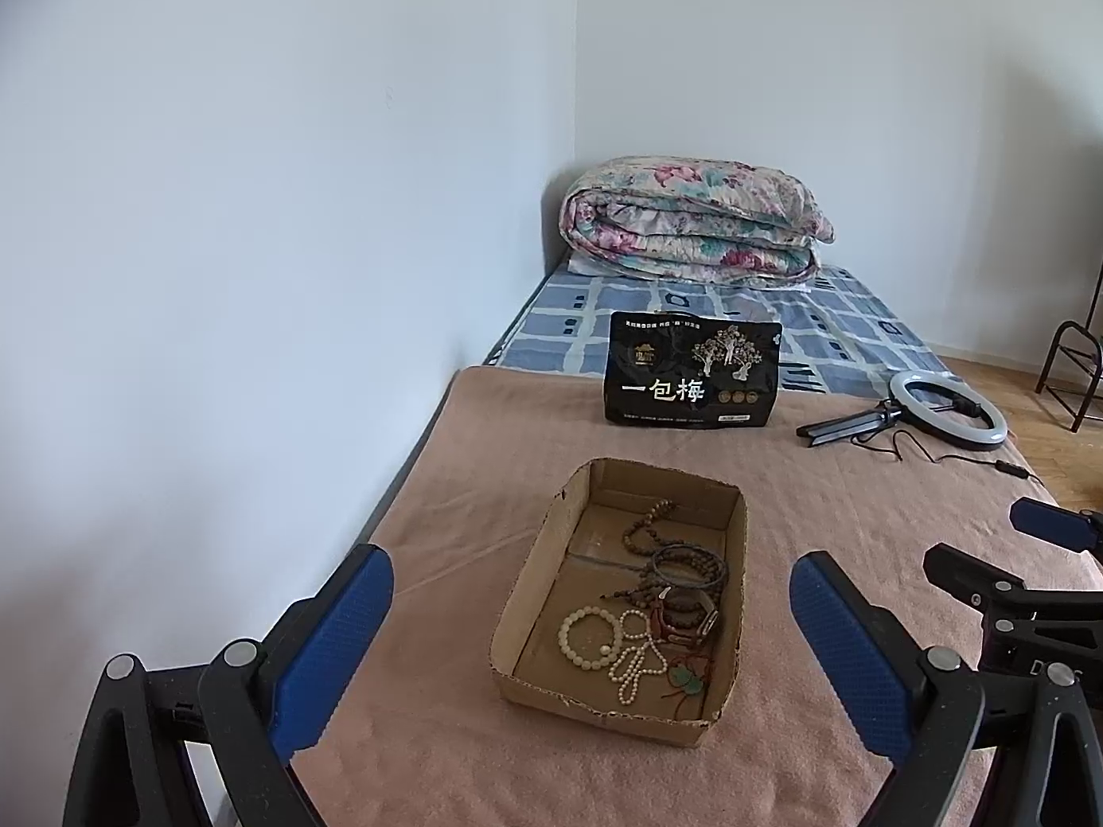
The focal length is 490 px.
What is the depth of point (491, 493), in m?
0.545
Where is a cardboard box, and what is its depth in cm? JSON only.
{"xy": [534, 588], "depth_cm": 39.8}
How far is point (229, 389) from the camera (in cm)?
29.2
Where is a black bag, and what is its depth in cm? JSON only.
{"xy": [695, 382], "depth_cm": 64.0}
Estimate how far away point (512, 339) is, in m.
0.948
